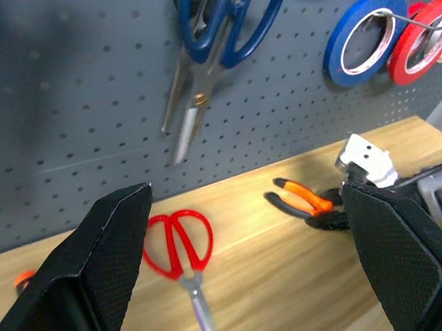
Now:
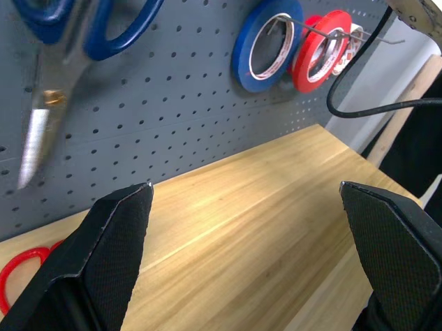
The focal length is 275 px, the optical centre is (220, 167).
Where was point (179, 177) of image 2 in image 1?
[268, 166]
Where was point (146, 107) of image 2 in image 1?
[247, 104]
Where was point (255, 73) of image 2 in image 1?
[348, 68]
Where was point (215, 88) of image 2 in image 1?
[307, 85]
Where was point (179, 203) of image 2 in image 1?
[269, 189]
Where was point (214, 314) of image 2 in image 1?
[298, 287]
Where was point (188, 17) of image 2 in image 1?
[288, 25]
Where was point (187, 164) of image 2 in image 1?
[276, 155]
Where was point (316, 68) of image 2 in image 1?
[416, 58]
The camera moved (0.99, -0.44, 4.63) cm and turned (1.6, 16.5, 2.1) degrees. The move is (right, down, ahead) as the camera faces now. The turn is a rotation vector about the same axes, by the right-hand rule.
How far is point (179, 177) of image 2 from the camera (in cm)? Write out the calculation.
In image 1: (268, 166)
Lens distortion: small
Without the rotation = (268, 166) rotated by (-1.6, -16.5, -2.1) degrees = (188, 173)
Disparity in x = 188 − 179 = 9 px, too small to triangulate
Estimated depth ≈ 39.7 cm
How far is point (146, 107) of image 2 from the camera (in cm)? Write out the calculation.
In image 1: (247, 104)
Lens distortion: small
Without the rotation = (247, 104) rotated by (-1.6, -16.5, -2.1) degrees = (165, 112)
Disparity in x = 165 − 146 = 19 px
Pixels from centre = 165 − 220 = -55 px
Depth = (focal length × move right − pixels from centre × move ahead) / disparity = (275 × 0.99 − (-55) × 4.63) / 19 = (272.25 − (-254.65)) / 19 = 526.9 / 19 = 27.7 cm
